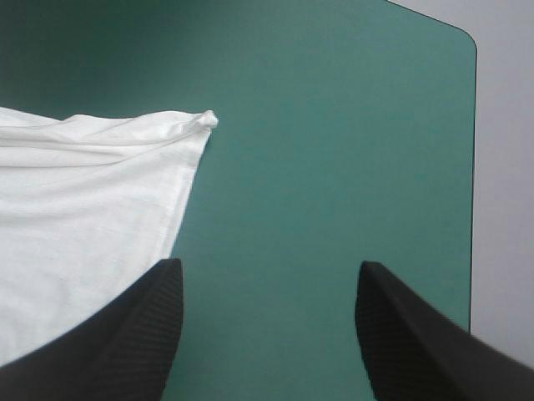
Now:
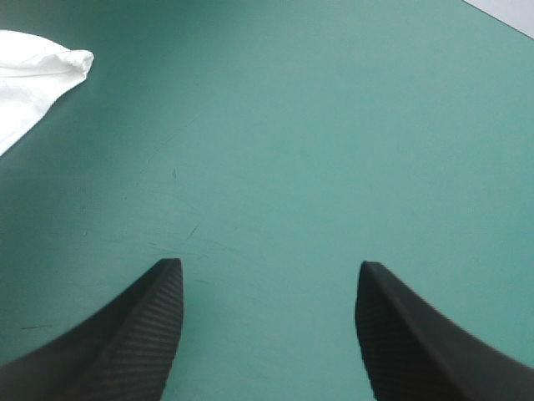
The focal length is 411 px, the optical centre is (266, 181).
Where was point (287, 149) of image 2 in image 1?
[220, 136]
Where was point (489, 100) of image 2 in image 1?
[396, 74]
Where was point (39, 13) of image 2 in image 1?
out of view
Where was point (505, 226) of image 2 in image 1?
[424, 179]
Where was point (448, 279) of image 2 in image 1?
[378, 230]
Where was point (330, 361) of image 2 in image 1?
[281, 314]
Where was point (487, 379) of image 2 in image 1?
on the gripper
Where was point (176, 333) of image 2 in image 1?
on the gripper
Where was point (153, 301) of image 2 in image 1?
on the gripper
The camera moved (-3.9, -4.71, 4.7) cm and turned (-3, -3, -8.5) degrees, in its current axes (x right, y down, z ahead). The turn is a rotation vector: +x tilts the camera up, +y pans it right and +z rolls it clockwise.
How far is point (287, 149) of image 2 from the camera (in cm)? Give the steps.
Match in image 1: (220, 136)
Lens distortion: small
With the camera's turn undone = (220, 136) rotated by (3, 3, 8.5) degrees = (250, 110)
Disparity in y = 110 - 149 = -39 px
Pixels from centre = 110 - 181 = -71 px
Depth = (focal length * move down - pixels from centre * move ahead) / disparity = (411 * (-4.71) - (-71) * 4.7) / (-39) = (-1935.81 - (-333.7)) / (-39) = -1602.11 / (-39) = 41.1 cm
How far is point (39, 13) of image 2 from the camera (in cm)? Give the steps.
Match in image 1: out of view, so can't triangulate
Depth by eye: about 38.9 cm
